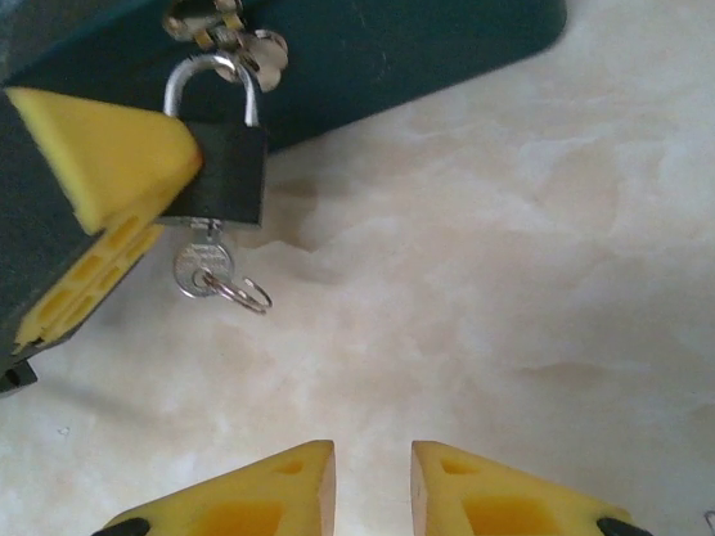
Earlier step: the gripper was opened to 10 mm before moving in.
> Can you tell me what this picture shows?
A black padlock with a key in it hangs from a metal fitting on a dark green box, above a cream marbled surface, with yellow gripper parts in view.
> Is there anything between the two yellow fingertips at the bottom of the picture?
No, the two fingertips at the bottom have nothing between them.
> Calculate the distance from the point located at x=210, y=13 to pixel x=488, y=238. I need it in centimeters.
Roughly 9.6 centimeters.
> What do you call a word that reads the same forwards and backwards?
A palindrome
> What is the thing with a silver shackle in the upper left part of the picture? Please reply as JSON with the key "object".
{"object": "padlock"}
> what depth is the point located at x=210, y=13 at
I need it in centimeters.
Roughly 13.0 centimeters.
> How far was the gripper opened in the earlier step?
10 mm
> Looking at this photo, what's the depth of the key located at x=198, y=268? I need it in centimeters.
Roughly 13.7 centimeters.
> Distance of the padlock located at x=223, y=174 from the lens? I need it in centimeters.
Roughly 13.6 centimeters.
